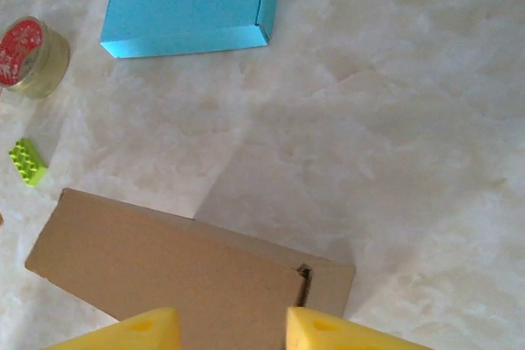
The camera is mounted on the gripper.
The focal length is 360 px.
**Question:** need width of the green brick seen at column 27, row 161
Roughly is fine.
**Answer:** Just about 3 cm.

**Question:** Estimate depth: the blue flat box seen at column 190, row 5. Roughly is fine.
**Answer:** It's about 36 cm away.

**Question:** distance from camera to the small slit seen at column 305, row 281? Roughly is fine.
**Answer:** It's roughly 14 cm from the lens.

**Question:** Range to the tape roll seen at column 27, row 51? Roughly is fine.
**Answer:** It's 45 cm away.

